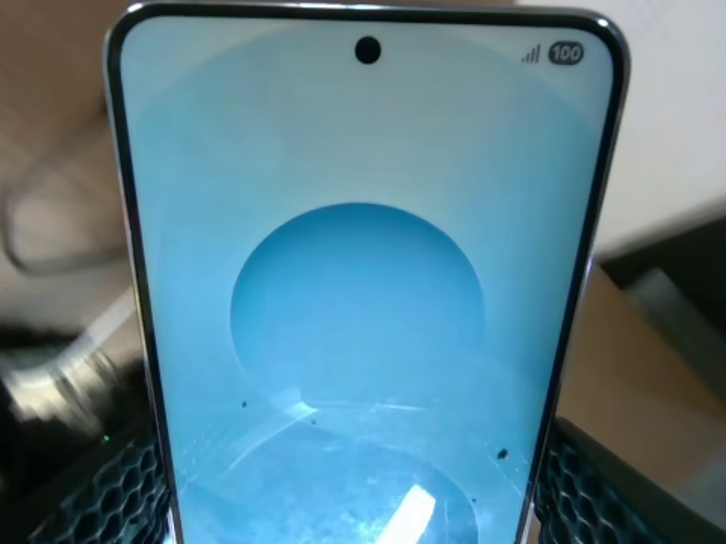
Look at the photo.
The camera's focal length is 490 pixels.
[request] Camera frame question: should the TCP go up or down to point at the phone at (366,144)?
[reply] up
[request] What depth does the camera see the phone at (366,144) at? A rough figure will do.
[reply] about 7 centimeters
